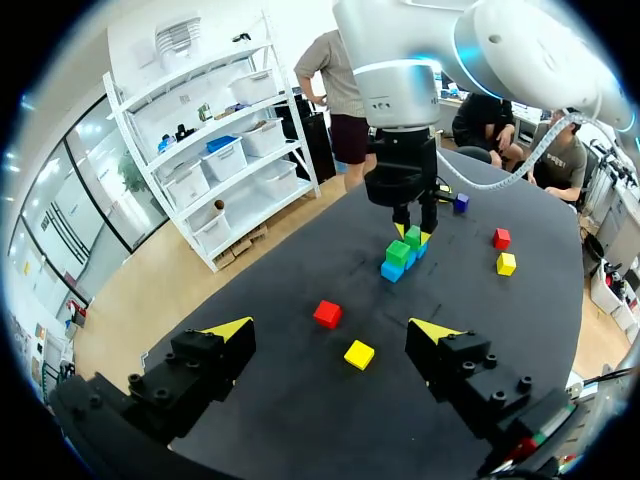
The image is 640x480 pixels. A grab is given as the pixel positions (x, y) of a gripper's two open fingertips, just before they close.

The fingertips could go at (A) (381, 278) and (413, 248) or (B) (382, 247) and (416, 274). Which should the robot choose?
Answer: B

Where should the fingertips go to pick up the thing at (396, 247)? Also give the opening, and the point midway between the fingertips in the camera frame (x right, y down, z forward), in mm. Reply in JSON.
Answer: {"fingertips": [[383, 256], [409, 270]], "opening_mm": 55, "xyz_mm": [112, 32, 342]}

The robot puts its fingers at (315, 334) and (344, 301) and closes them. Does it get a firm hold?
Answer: Yes

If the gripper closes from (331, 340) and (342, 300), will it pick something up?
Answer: Yes

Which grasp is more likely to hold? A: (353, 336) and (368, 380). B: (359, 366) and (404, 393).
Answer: A

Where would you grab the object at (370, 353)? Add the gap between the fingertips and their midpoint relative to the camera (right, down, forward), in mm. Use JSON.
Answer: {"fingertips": [[345, 348], [375, 366]], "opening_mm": 53, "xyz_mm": [44, 162, 268]}

